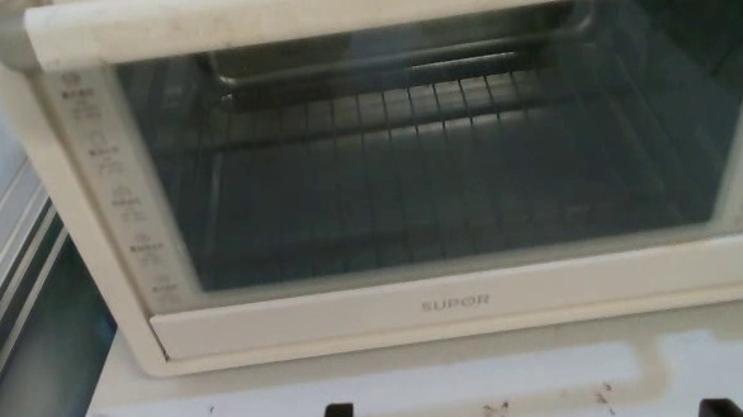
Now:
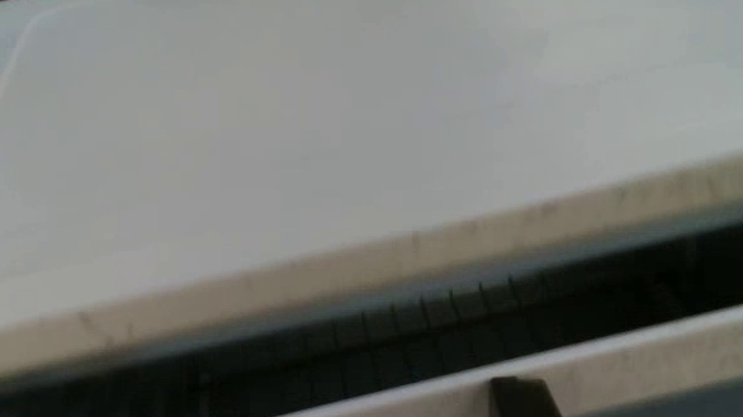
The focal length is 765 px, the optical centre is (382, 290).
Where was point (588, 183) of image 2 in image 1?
out of view
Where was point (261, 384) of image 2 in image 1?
[267, 151]
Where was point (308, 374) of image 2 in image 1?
[307, 147]
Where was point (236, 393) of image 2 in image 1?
[246, 156]
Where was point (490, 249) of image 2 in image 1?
out of view
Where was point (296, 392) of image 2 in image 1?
[295, 158]
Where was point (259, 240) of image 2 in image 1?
out of view
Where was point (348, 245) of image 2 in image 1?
out of view
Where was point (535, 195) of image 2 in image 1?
out of view
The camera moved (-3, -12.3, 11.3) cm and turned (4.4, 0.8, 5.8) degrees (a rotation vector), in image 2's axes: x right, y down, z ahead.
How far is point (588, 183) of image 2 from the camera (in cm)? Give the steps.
Match in image 1: out of view, so can't triangulate
Depth ≈ 21.6 cm
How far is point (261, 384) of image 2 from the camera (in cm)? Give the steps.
Match in image 1: (267, 151)
Lens distortion: small
Without the rotation = (267, 151) rotated by (-4.4, -0.8, -5.8) degrees = (247, 223)
Disparity in y = 223 − 384 = -161 px
Pixels from centre = 223 − 290 = -67 px
Depth = (focal length × move down − pixels from centre × move ahead) / disparity = (765 × (-12.3) − (-67) × 11.3) / (-161) = (-9409.5 − (-757.1)) / (-161) = -8652.4 / (-161) = 53.7 cm
